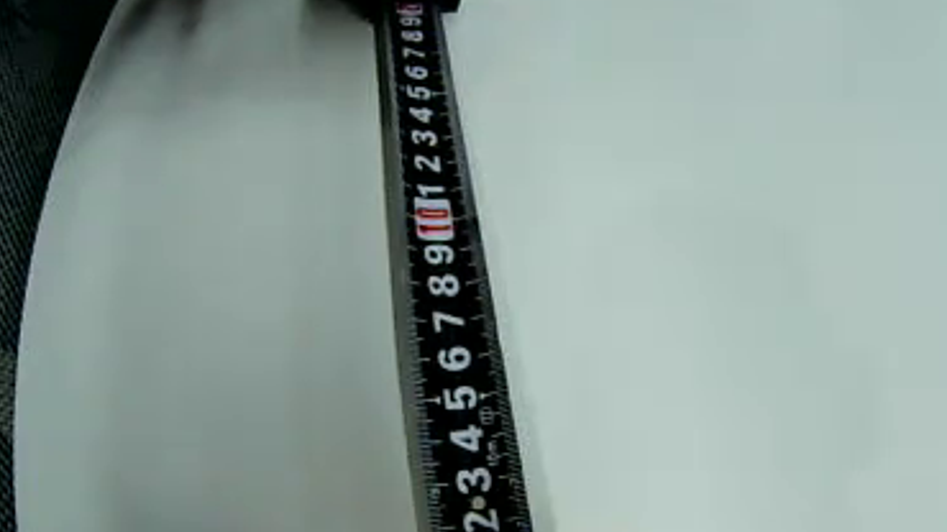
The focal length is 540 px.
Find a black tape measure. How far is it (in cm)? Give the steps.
Position in the image: (456, 405)
Opposite edges: (398, 316), (489, 301)
Apparent span = √((489 - 398)² + (316 - 301)²) = 92 px
Physical span ≈ 2.2 cm
Distance from the camera = focal length × physical span / apparent span = 540 × 2.2 / 92 = 12.9 cm
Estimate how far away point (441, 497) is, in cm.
11.0
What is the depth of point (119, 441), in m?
0.134
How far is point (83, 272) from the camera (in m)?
0.154
